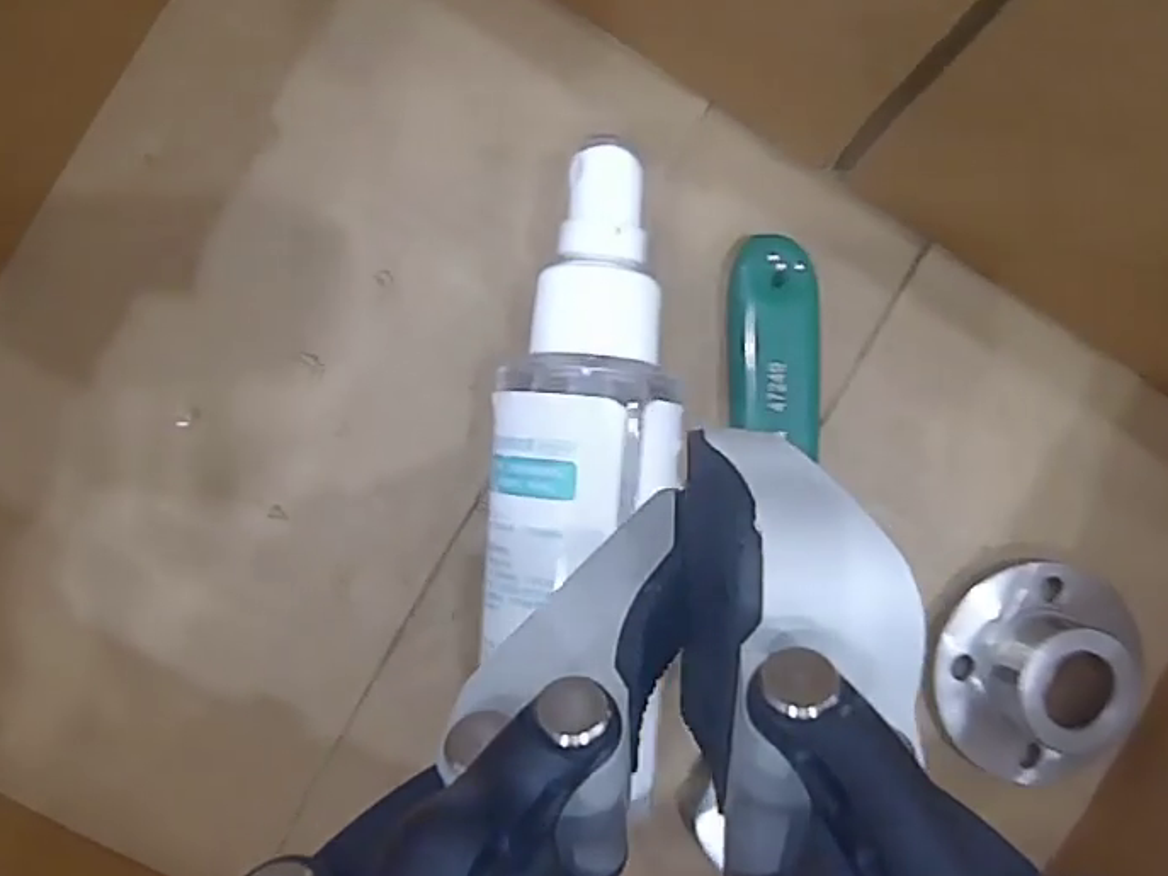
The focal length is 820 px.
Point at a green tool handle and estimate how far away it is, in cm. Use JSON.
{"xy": [774, 324], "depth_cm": 18.8}
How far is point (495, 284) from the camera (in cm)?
18.8
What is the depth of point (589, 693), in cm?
8.6
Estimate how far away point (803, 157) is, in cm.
19.4
